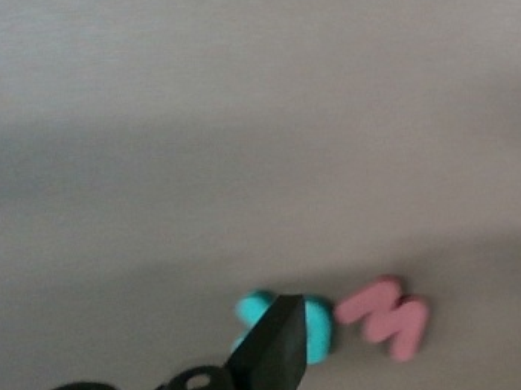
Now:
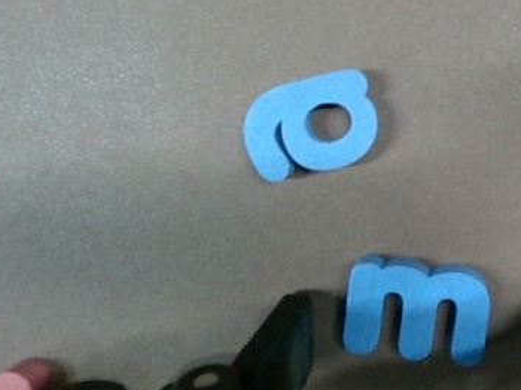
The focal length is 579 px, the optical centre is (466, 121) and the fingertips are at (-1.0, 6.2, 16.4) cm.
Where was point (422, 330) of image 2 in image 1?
out of view
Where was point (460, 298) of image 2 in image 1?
out of view
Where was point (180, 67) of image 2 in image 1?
[505, 108]
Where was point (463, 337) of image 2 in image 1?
out of view
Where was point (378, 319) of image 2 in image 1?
out of view
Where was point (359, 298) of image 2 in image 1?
out of view
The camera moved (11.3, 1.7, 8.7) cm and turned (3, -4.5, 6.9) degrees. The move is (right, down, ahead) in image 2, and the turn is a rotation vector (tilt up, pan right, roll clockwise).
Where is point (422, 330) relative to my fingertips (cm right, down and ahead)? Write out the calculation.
In image 1: out of view, so can't triangulate
Depth by eye ≈ 14.6 cm
Right of the camera = (x - centre x) · depth / focal length = (422 - 466) · 14.6 / 579 = -1.1 cm
Down from the camera = (y - centre y) · depth / focal length = (330 - 121) · 14.6 / 579 = 5.3 cm
Offset = (right, down, depth) - fingertips = (-1.1, 5.3, 14.6) - (-1.0, 6.2, 16.4) = (-0.1, -0.9, -1.8) cm
Would the fingertips close on that exact spot? maybe
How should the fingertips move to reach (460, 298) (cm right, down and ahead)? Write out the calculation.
In image 1: out of view, so can't triangulate
Depth by eye ≈ 14.6 cm
Right of the camera = (x - centre x) · depth / focal length = (460 - 466) · 14.6 / 579 = -0.2 cm
Down from the camera = (y - centre y) · depth / focal length = (298 - 121) · 14.6 / 579 = 4.5 cm
Offset = (right, down, depth) - fingertips = (-0.2, 4.5, 14.6) - (-1.0, 6.2, 16.4) = (0.8, -1.7, -1.8) cm
Would the fingertips close on that exact spot? no
